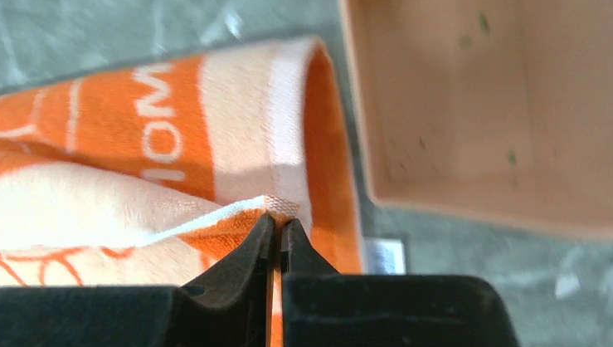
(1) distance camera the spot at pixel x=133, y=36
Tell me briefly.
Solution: Around 20.9 centimeters.
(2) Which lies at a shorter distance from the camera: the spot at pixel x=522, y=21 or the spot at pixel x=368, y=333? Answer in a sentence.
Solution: The spot at pixel x=368, y=333 is nearer the lens.
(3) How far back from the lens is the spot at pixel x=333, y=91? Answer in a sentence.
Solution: It's about 16.4 centimeters away.
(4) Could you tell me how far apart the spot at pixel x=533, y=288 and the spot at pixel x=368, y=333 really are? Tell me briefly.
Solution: approx 15.9 centimeters
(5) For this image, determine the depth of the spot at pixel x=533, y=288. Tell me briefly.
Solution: About 15.5 centimeters from the camera.
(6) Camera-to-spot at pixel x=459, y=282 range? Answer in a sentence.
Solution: The camera is 3.5 centimeters from the spot at pixel x=459, y=282.
